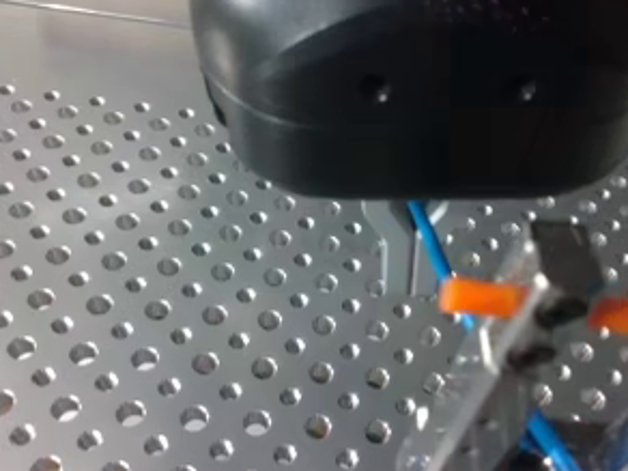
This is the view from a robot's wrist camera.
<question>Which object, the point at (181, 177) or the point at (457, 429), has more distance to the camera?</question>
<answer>the point at (181, 177)</answer>
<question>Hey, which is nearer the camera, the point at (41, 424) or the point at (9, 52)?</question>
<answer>the point at (41, 424)</answer>
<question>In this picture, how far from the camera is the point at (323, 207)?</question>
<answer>11.1 inches</answer>
